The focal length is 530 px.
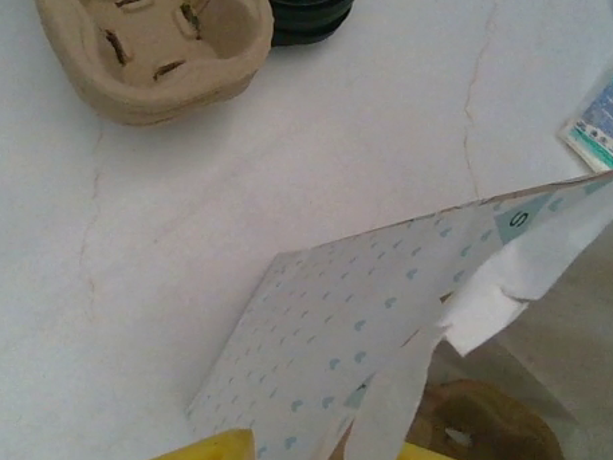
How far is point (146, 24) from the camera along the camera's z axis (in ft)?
0.98

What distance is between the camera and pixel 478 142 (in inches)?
15.54

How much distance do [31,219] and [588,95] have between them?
1.381ft

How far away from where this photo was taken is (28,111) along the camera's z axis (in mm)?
303

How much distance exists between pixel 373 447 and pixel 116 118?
0.808 ft

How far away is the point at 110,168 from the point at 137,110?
6.6 centimetres

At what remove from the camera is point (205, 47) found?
0.31 meters

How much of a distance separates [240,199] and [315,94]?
0.299 ft

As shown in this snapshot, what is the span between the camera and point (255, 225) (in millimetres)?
331

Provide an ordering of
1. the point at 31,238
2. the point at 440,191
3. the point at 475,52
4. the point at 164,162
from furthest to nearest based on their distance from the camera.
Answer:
1. the point at 475,52
2. the point at 440,191
3. the point at 164,162
4. the point at 31,238

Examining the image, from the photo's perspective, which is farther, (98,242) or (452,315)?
(98,242)

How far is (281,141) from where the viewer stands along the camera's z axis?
0.35 meters

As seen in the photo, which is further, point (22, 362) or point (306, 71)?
point (306, 71)

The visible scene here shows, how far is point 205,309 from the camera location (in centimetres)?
31.1

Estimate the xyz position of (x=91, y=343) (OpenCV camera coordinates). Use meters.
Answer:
(-0.121, 0.064, 0.288)

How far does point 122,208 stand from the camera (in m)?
0.31

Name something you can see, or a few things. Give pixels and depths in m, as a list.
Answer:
- spare carrier (153, 19): 0.302 m

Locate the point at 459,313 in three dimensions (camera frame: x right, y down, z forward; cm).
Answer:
(2.0, 1.1, 6.9)
